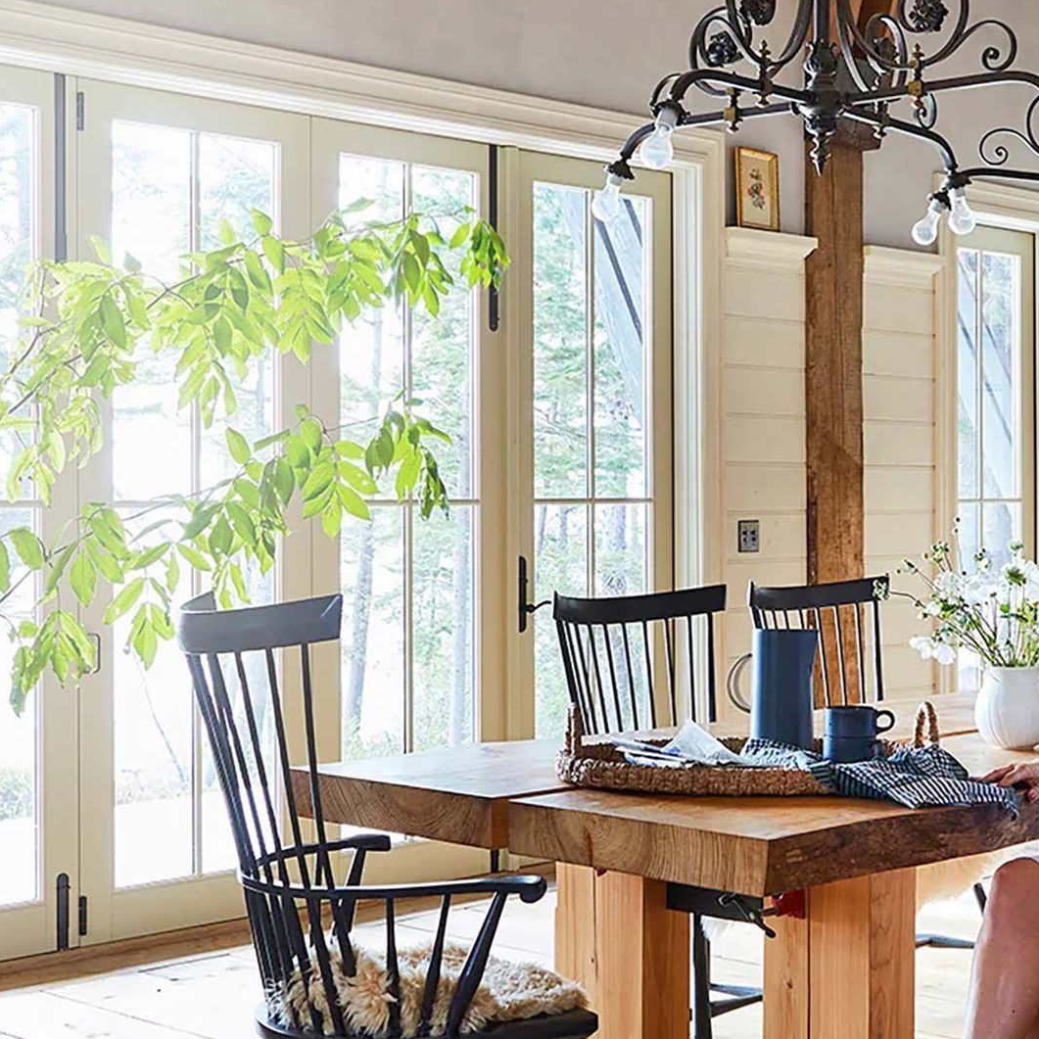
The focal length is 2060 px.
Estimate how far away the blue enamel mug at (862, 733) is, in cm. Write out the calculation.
Endpoints: (821, 719), (894, 719)
Actual size ≈ 12.5 cm
Size in pixels = 894 - 821 = 73 px
Depth = focal length * actual size / size in pixels = 2060 * 12.5 / 73 = 352.7 cm
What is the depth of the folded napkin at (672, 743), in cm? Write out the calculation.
Endpoints: (619, 745), (735, 752)
Actual size ≈ 19.8 cm
Size in pixels = sqrt((735 - 619)^2 + (752 - 745)^2) = 116 px
Depth = focal length * actual size / size in pixels = 2060 * 19.8 / 116 = 351.6 cm
